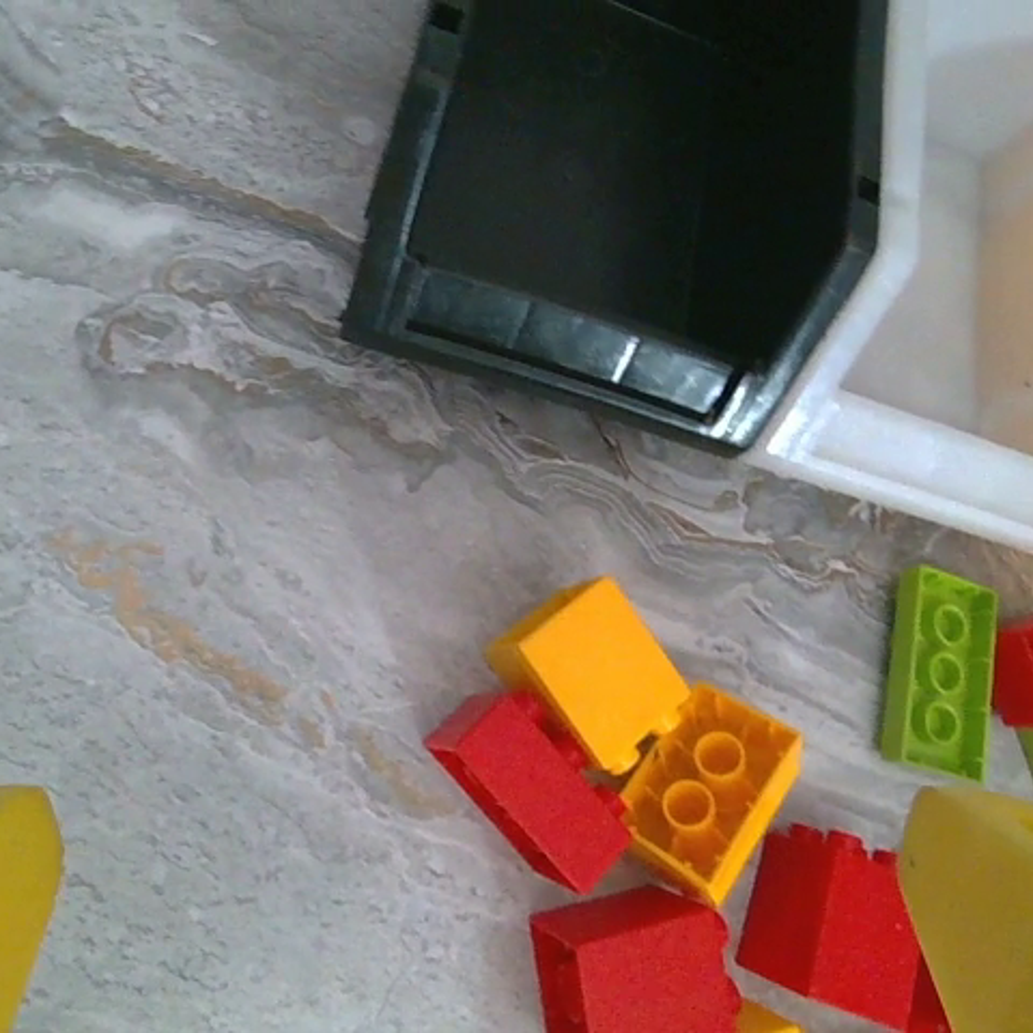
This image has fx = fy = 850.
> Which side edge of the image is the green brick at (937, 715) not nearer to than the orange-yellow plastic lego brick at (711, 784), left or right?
left
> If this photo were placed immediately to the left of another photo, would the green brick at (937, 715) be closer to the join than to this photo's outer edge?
yes
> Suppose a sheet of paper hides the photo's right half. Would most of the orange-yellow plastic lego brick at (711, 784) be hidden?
yes
